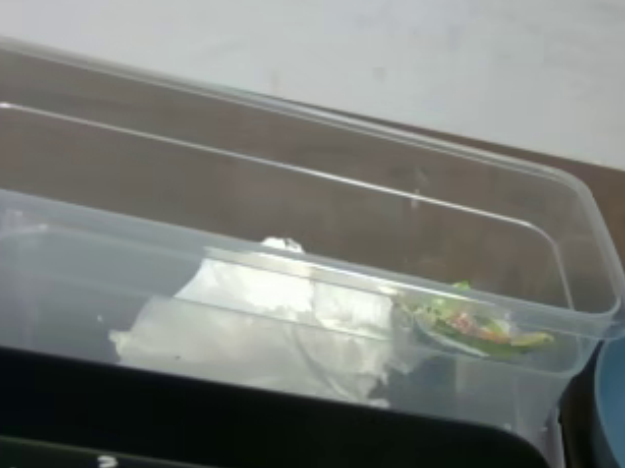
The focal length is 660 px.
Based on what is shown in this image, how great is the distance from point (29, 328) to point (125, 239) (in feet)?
0.23

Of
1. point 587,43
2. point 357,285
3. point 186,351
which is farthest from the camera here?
point 587,43

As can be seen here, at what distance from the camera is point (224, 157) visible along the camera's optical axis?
36.0cm

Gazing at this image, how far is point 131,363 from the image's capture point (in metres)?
0.28

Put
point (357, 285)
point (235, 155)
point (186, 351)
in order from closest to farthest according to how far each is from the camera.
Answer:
point (357, 285) < point (186, 351) < point (235, 155)

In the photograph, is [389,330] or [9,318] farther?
[9,318]

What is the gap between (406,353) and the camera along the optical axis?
0.25 meters

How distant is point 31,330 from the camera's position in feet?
0.91

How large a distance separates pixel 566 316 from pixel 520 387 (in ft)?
0.13

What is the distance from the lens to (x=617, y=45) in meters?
0.55

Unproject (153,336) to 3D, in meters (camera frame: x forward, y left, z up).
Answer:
(0.269, 0.061, -0.040)

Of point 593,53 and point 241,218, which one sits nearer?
point 241,218

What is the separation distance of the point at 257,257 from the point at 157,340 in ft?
0.21

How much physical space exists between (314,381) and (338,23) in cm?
38.3

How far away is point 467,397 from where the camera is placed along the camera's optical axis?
0.26m

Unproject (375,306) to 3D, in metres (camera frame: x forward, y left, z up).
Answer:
(0.239, -0.023, -0.026)

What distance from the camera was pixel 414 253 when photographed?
372 millimetres

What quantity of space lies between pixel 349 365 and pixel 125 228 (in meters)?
0.10

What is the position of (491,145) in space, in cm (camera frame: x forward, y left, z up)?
(59.9, -16.6, 8.2)

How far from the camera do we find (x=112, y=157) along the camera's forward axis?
0.37m

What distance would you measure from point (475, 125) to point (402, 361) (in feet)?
1.29

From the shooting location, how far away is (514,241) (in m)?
0.35

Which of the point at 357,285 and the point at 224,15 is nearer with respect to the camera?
the point at 357,285
